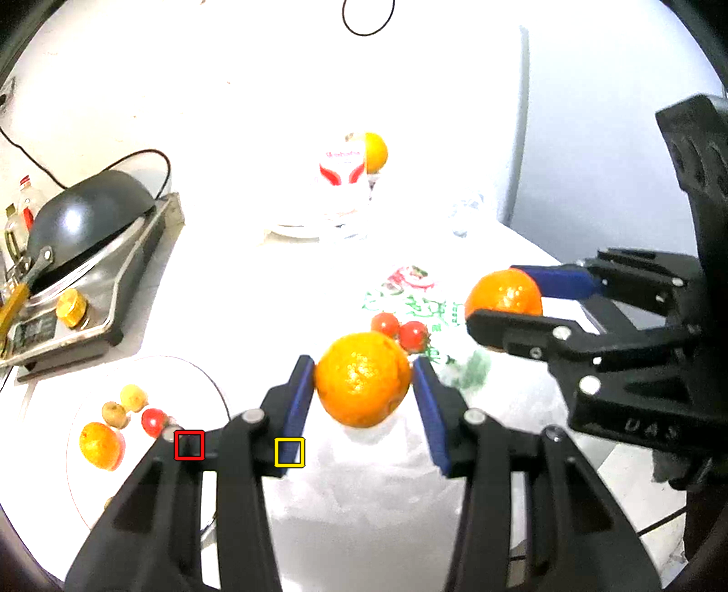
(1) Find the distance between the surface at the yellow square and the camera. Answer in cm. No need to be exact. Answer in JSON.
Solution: {"answer_cm": 7}
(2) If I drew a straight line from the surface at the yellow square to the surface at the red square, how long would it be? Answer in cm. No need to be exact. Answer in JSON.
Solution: {"answer_cm": 3}
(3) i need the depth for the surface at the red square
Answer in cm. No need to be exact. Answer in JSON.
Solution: {"answer_cm": 6}
